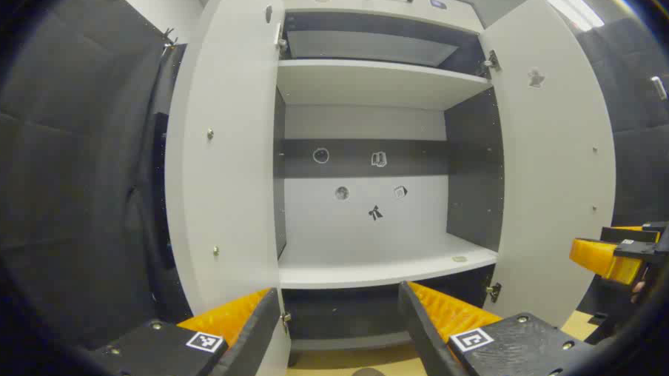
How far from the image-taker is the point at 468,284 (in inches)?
20.31

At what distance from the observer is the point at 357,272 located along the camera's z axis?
16.55 inches

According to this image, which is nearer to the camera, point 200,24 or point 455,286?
point 200,24

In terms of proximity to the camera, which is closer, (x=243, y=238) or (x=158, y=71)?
(x=243, y=238)

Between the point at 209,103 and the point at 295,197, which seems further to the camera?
the point at 295,197

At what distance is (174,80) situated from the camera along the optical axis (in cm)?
97.7

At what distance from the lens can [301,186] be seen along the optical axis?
0.633 metres

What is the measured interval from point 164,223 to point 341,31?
1167 millimetres

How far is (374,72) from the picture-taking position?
1.366ft

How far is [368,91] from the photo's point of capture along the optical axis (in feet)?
1.690

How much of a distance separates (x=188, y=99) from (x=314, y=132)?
528 millimetres

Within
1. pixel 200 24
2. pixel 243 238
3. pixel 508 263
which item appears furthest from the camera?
pixel 508 263

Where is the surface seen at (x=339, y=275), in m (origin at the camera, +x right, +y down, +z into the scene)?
(0.009, 0.185, 0.411)

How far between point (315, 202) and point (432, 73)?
462 millimetres

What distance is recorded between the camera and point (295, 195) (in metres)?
0.634

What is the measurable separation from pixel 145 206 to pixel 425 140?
1256mm

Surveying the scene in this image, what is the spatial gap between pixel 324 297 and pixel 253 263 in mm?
456

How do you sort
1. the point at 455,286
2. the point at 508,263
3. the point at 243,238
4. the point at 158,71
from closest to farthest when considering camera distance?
1. the point at 243,238
2. the point at 508,263
3. the point at 455,286
4. the point at 158,71

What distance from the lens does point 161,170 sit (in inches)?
37.42

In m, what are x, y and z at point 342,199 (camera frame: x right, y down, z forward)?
(0.021, 0.036, 0.642)

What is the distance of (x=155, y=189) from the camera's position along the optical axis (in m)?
0.926

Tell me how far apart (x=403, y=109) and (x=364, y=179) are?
0.259 meters

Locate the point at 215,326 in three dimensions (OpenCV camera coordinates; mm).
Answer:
(-61, 84, 92)
